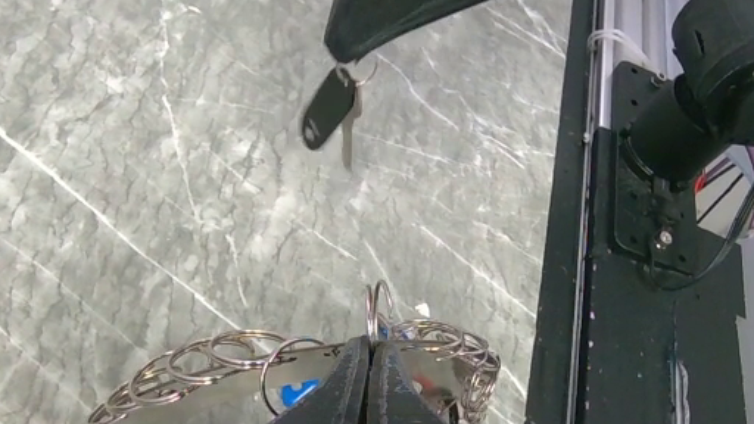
Under 11 inches from my fingertips to the dark grey oblong tag at (330, 106)? Write 1 for yes and 0 for no.

1

